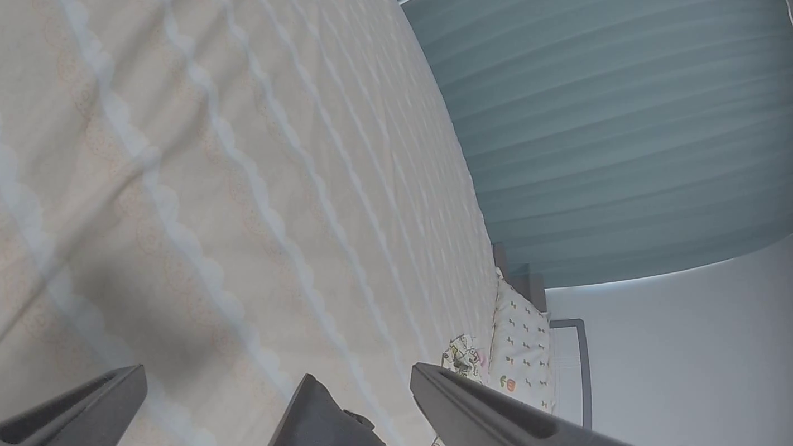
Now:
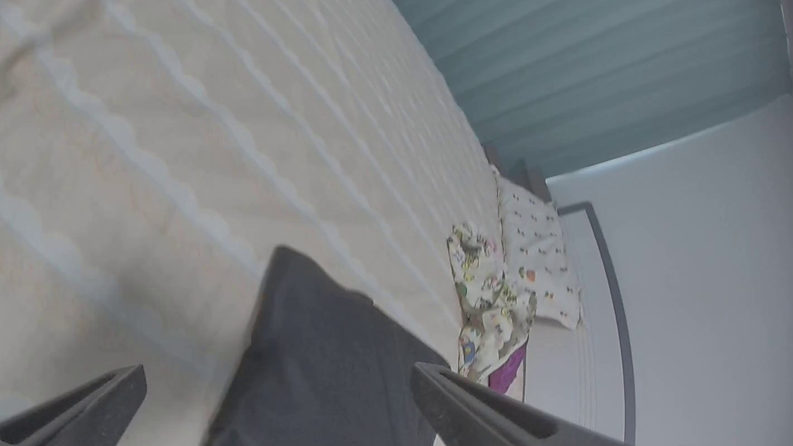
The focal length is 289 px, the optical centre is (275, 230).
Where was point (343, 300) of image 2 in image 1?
[352, 427]
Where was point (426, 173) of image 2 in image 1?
[439, 290]
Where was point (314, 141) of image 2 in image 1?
[358, 274]
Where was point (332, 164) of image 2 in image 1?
[368, 295]
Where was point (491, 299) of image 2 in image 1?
hidden
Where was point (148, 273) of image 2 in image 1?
[214, 405]
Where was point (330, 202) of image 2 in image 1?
[359, 333]
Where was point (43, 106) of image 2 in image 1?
[144, 240]
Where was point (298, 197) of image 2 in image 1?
[336, 331]
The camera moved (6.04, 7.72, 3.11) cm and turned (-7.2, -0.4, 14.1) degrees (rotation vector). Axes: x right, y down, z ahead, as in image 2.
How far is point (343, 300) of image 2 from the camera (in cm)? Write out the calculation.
Match in image 1: (352, 427)
Lens distortion: too large to triangulate
Depth by eye: about 23.0 cm
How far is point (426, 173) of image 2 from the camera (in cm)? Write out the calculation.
Match in image 1: (439, 290)
Lens distortion: too large to triangulate
Depth by eye: about 50.4 cm
